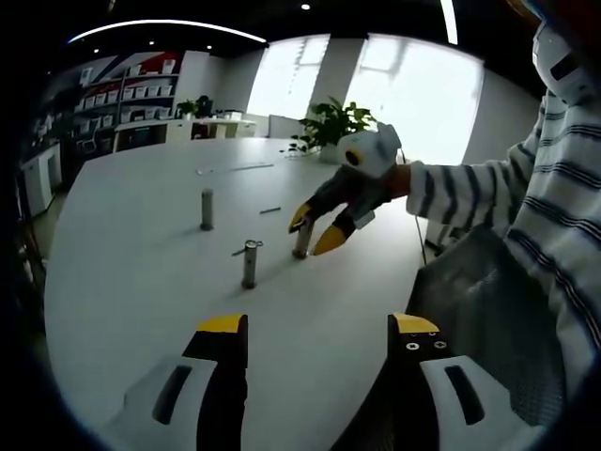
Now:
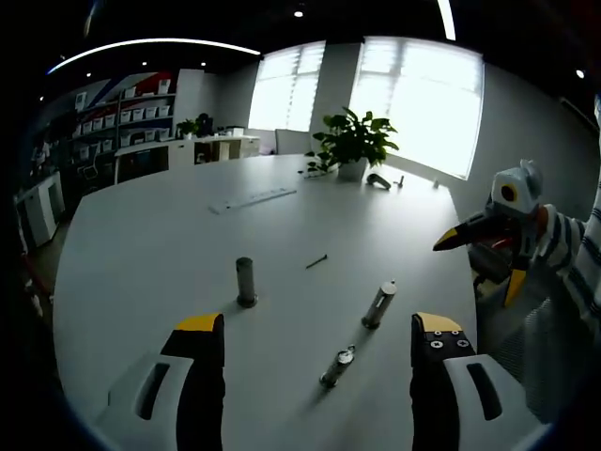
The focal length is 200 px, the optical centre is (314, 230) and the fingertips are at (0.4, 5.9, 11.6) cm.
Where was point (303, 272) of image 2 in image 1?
[257, 216]
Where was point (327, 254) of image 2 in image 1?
[281, 206]
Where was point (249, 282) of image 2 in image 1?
[209, 210]
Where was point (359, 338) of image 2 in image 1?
[285, 262]
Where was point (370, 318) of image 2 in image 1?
[297, 249]
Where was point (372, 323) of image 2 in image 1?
[299, 253]
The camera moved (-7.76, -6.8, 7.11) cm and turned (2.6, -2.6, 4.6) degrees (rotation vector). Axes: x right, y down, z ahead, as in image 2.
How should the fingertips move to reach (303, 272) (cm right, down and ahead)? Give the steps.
In image 1: (257, 216)
Lens distortion: small
Corrected for the turn = (257, 216) rotated by (-2.6, 2.6, -4.6) degrees = (266, 229)
Disparity in y = 229 − 272 = -43 px
Pixels from centre = 229 − 230 = -1 px
Depth = (focal length × move down − pixels from centre × move ahead) / disparity = (200 × (-6.8) − (-1) × 7.11) / (-43) = (-1360 − (-7.11)) / (-43) = -1352.89 / (-43) = 31.5 cm
Right of the camera ≈ -1.7 cm
Down from the camera ≈ 6.8 cm
From the fingertips = (right, down, depth) − fingertips = (-1.7, 6.8, 31.5) − (0.4, 5.9, 11.6) = (-2.1, 0.9, 19.9) cm
Between the fingers? no
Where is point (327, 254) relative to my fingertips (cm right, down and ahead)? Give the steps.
In image 1: (281, 206)
Lens distortion: small
Corrected for the turn = (281, 206) rotated by (-2.6, 2.6, -4.6) degrees = (289, 218)
Disparity in x = 289 − 327 = -38 px
Pixels from centre = 289 − 314 = -25 px
Depth = (focal length × move right − pixels from centre × move ahead) / disparity = (200 × (-7.76) − (-25) × 7.11) / (-38) = (-1552 − (-177.75)) / (-38) = -1374.25 / (-38) = 36.2 cm
Right of the camera = (x − centre x) × depth / focal length = (327 − 314) × 36.2 / 200 = 2.4 cm
Down from the camera = (y − centre y) × depth / focal length = (254 − 230) × 36.2 / 200 = 4.3 cm
From the fingertips = (right, down, depth) − fingertips = (2.4, 4.3, 36.2) − (0.4, 5.9, 11.6) = (2.0, -1.6, 24.6) cm
Between the fingers? no
